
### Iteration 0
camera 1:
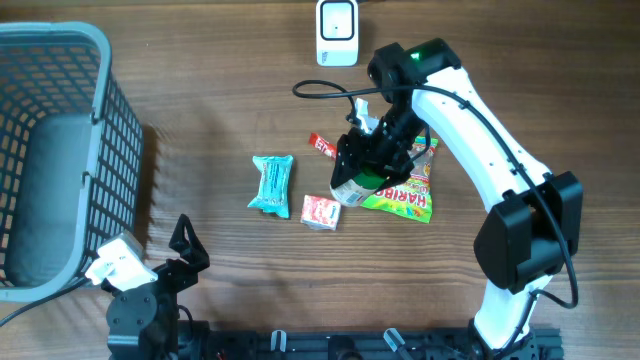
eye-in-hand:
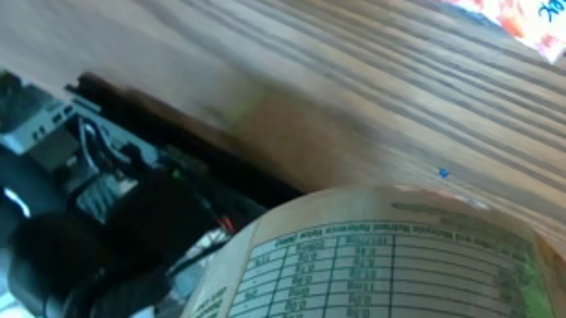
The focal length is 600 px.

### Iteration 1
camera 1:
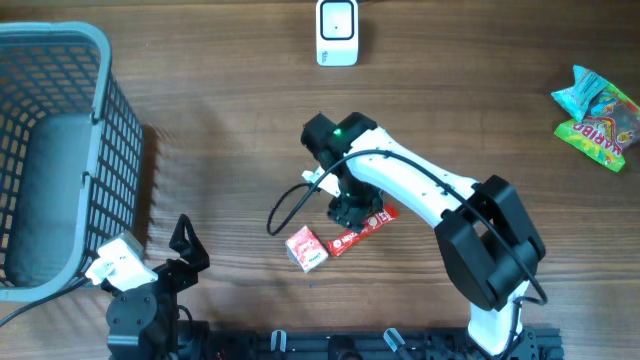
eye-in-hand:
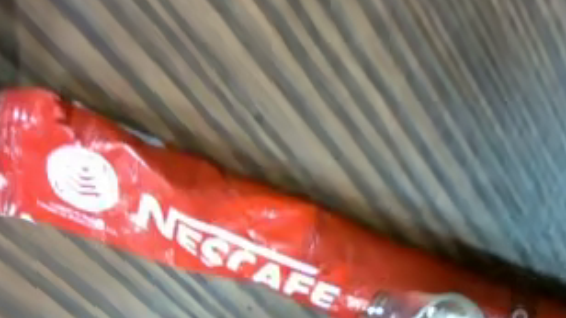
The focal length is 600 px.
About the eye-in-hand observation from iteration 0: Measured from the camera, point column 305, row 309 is 7 centimetres away.
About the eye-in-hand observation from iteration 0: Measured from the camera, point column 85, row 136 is 55 centimetres away.
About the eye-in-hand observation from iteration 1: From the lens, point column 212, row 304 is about 16 centimetres away.
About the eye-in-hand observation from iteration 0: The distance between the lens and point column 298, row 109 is 36 centimetres.
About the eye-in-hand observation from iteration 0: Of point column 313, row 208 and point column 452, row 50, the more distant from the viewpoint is point column 452, row 50.
